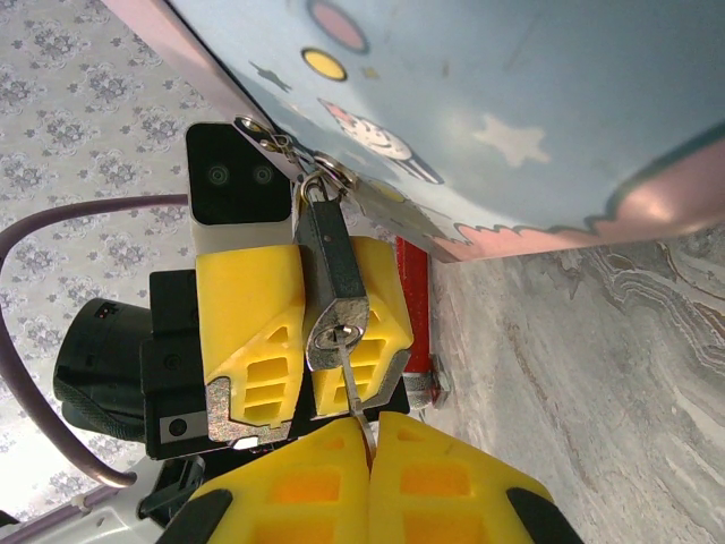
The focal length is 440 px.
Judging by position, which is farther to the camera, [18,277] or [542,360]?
[18,277]

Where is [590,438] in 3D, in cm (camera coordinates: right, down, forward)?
(10.5, 7.7, 20.3)

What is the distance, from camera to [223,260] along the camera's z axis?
0.366 feet

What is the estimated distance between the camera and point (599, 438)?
0.643 ft

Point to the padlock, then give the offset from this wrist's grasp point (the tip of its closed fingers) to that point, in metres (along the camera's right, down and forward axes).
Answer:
[332, 274], offset (-0.008, -0.035, -0.001)

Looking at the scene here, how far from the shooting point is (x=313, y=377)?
0.137 metres

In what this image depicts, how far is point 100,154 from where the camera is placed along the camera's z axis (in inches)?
24.23

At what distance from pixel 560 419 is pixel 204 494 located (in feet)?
0.711

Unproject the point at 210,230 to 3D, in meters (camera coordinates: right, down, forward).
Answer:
(-0.063, -0.017, 0.181)

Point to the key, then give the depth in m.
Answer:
(352, 392), 0.102 m

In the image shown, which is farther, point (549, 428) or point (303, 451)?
point (549, 428)

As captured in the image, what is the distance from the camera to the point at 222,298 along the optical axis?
0.358ft

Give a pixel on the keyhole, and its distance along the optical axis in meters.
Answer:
(337, 337), 0.102 meters

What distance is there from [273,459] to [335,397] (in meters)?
0.067

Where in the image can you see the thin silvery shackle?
[316,187]

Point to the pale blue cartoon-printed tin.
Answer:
(510,102)

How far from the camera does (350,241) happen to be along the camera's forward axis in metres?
0.099

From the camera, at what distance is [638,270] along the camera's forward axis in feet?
0.542

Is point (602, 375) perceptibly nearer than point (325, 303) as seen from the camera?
No

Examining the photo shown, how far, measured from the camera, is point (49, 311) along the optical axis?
0.633 metres

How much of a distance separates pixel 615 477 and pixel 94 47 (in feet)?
2.441

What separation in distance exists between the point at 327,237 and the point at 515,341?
0.223 metres
